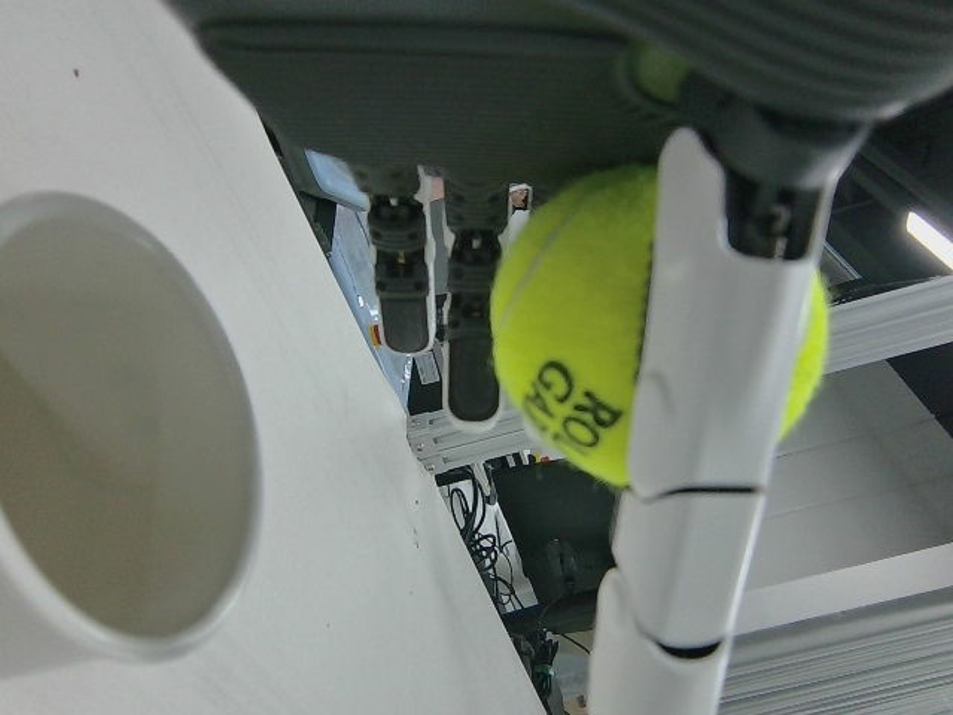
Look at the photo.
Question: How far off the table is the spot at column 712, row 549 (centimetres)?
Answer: 18.3

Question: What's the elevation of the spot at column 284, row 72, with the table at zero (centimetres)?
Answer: 14.9

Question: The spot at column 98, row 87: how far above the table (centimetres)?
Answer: 0.0

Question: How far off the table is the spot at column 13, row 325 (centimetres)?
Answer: 5.1

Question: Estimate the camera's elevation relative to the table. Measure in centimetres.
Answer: 17.1

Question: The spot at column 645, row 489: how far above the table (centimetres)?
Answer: 17.7

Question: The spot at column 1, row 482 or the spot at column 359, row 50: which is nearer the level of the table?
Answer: spot at column 1, row 482

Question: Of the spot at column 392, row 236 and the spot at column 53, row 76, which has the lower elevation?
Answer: spot at column 53, row 76

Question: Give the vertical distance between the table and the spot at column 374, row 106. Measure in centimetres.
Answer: 15.7

